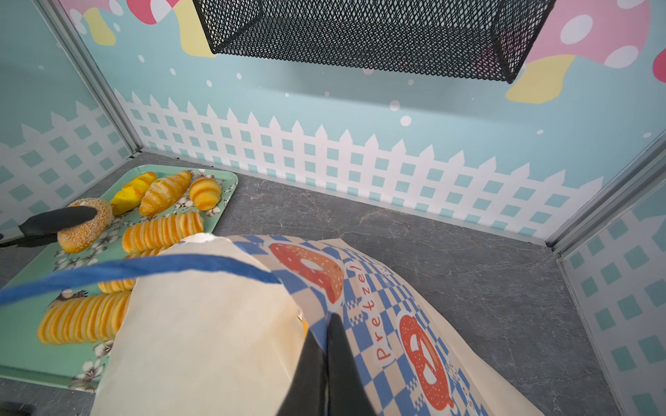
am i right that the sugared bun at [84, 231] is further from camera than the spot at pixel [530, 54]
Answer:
yes
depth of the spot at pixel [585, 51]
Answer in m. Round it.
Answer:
0.33
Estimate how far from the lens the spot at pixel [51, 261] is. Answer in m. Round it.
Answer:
0.46
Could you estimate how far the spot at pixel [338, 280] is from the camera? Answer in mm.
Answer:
111
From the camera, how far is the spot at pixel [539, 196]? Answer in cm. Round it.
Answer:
48
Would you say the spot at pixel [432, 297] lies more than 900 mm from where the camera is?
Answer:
no
